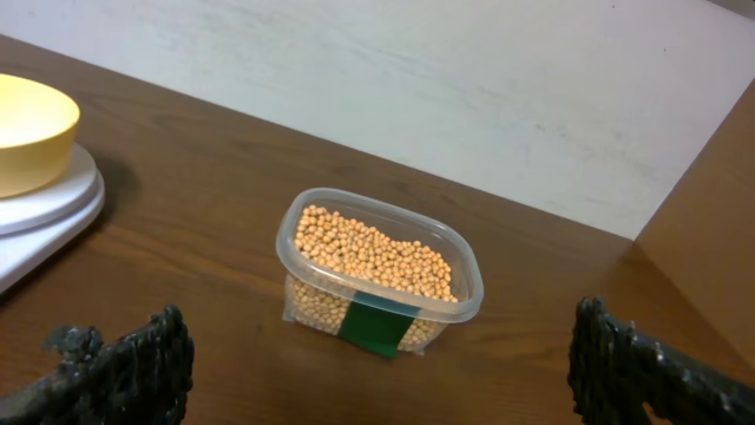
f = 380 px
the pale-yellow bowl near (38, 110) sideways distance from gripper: 10 in left
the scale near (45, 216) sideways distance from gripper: 9 in left
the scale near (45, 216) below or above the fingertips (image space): above
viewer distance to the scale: 10 in
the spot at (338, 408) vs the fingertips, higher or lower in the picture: lower
